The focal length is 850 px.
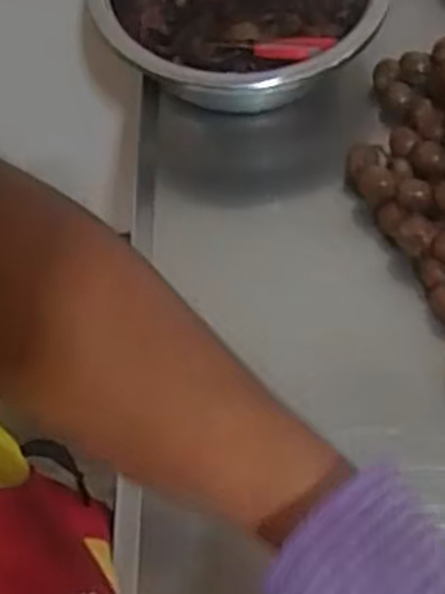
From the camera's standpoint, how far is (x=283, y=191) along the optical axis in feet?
2.96

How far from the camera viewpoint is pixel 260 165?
0.89m

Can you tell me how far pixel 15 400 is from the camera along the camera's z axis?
0.42 metres

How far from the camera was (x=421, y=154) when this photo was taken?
0.76 m

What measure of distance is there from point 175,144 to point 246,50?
0.15 meters

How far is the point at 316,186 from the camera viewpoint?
88.3cm

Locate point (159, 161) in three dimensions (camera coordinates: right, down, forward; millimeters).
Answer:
(-69, -149, 929)

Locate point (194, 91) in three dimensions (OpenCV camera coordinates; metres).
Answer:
(-0.025, -0.183, 0.743)

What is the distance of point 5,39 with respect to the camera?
3.407ft

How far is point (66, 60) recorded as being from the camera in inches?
41.83

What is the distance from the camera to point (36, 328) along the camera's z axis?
0.41 metres

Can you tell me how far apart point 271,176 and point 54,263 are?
51.9 cm

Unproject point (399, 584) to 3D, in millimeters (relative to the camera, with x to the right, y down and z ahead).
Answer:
(66, 106, 321)

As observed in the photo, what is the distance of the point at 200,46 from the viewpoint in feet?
2.73

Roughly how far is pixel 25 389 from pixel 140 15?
0.54 m
